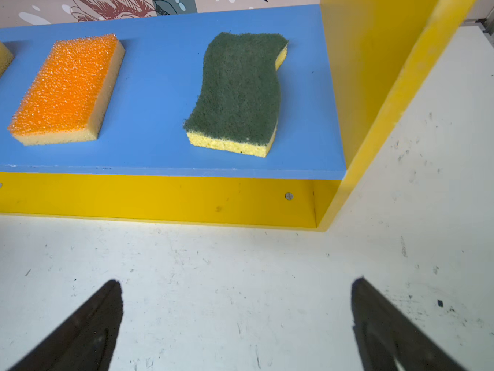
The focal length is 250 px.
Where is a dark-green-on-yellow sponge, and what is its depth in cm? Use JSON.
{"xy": [231, 121], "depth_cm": 18.4}
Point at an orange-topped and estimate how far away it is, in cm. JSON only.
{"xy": [60, 111], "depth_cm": 21.3}
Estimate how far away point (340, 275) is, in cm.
27.1
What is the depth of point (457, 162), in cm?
32.0
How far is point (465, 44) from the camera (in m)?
0.421
